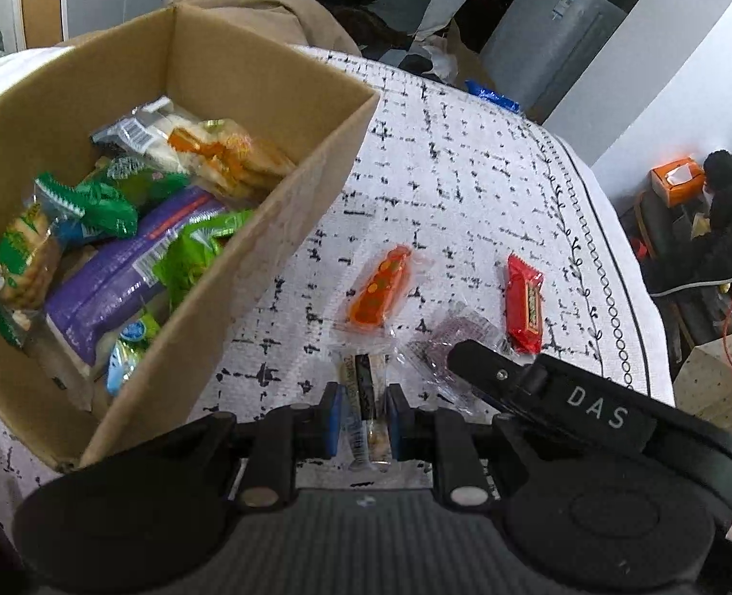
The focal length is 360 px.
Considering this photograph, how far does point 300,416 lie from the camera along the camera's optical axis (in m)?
0.097

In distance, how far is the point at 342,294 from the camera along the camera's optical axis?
0.689 ft

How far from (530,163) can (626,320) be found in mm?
194

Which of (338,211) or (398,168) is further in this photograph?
(398,168)

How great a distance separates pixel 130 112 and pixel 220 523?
24.1 cm

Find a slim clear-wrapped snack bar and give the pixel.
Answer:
(363, 389)

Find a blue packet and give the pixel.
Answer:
(490, 95)

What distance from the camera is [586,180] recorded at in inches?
14.80

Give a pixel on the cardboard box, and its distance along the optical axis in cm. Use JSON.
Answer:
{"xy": [271, 216], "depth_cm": 11.2}

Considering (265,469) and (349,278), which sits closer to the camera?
(265,469)

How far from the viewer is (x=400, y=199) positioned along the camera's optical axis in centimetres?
25.6

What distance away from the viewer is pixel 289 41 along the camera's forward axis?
0.493 m

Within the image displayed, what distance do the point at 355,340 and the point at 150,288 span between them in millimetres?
111

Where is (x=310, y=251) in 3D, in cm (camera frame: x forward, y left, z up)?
(21.8, 3.4, 2.8)

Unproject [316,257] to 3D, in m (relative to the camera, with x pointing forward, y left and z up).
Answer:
(0.218, 0.030, 0.025)

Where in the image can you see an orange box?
[676, 179]

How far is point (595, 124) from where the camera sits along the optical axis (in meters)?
0.650

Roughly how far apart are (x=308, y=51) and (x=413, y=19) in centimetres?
153.2

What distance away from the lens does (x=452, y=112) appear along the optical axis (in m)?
0.338

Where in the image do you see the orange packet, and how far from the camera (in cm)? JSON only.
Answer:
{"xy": [379, 288], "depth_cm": 20.1}

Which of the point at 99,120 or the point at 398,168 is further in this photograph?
the point at 398,168

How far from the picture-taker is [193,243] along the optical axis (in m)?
0.134
